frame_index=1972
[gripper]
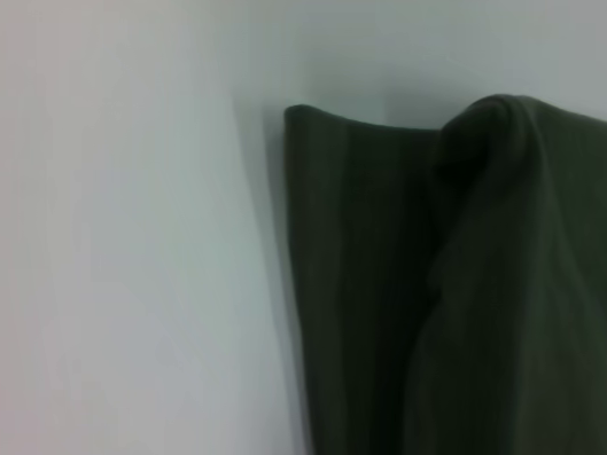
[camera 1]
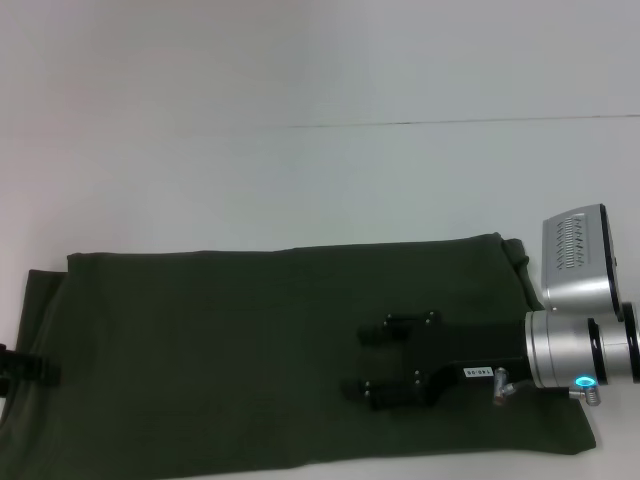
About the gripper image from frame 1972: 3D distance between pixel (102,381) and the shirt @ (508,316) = 104 mm
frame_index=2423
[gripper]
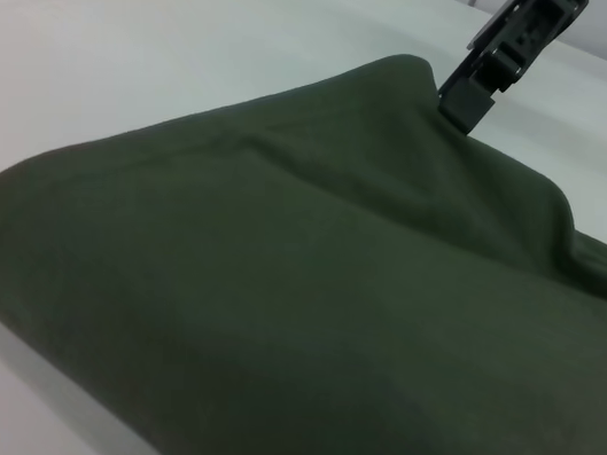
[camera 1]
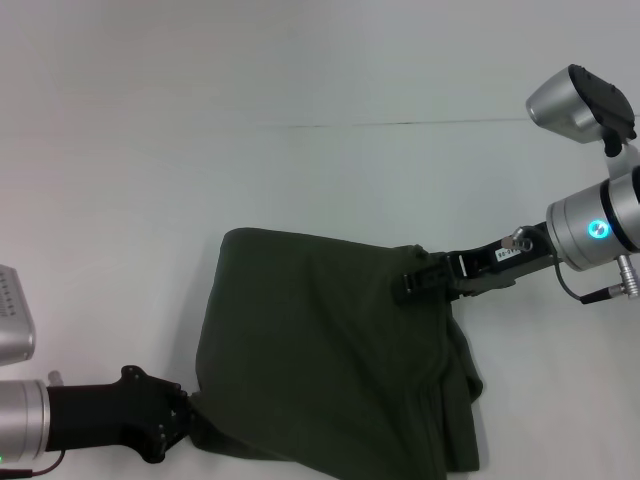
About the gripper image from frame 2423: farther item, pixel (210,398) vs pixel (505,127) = Pixel (505,127)
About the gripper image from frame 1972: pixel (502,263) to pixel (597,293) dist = 48 mm
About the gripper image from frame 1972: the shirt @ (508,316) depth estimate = 185 mm
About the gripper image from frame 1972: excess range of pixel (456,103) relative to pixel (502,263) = 57 mm
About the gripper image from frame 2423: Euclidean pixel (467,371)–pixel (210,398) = 98 mm
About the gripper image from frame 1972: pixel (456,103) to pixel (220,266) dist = 110 mm
